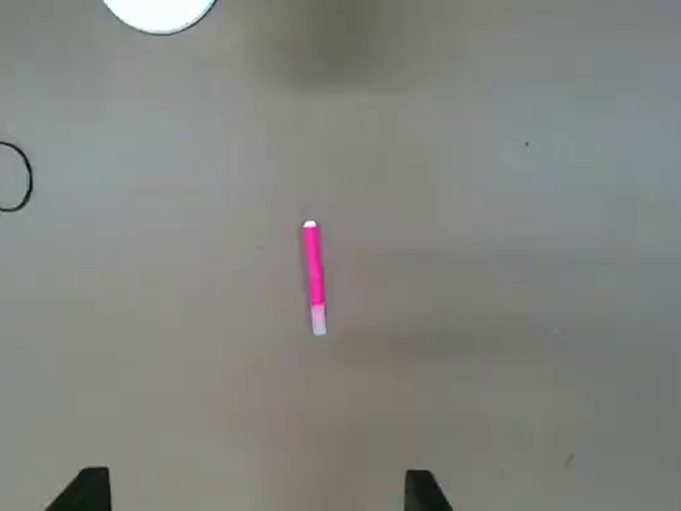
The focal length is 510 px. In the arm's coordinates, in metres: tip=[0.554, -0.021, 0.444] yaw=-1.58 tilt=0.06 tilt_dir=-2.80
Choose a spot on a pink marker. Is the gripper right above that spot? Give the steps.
Pink marker: pixel (309, 228)
Spot straight below the gripper: (279, 289)
Error right in the picture: about 0.034 m
Error up in the picture: about 0.070 m
Picture right, in the arm's axes = (cos(yaw), sin(yaw)) = (cos(-1.58), sin(-1.58)) = (-0.009, -1.000)
Picture up, in the arm's axes = (-sin(yaw), cos(yaw)) = (1.000, -0.009)
Move = error right * picture right + error up * picture up = 0.034 * (-0.009, -1.000) + 0.070 * (1.000, -0.009) = (0.070, -0.035) m
Target = tip + move = (0.554, -0.021) + (0.070, -0.035) = (0.624, -0.056) m
Distance to move = sqrt(0.070^2 + (-0.035)^2) = 0.078 m
Lined up (within 0.02 m)? 0.078 >= 0.02, so no
